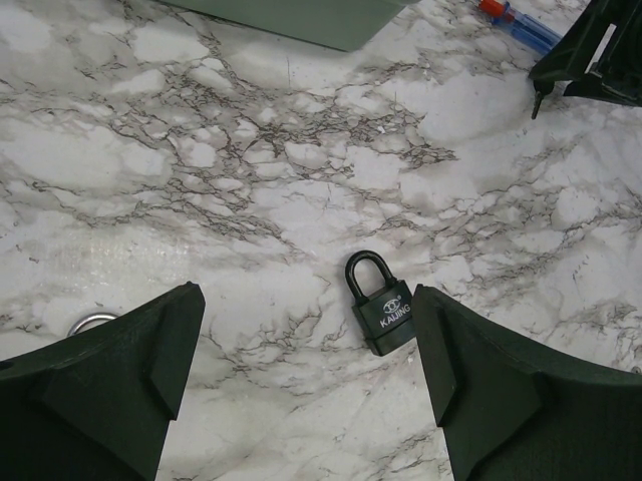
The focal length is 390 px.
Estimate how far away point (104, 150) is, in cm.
30.2
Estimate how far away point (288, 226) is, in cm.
34.5
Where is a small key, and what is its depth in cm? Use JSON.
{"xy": [543, 87], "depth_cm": 45.0}
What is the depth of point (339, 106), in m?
0.371
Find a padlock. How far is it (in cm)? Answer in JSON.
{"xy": [384, 316], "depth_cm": 33.9}
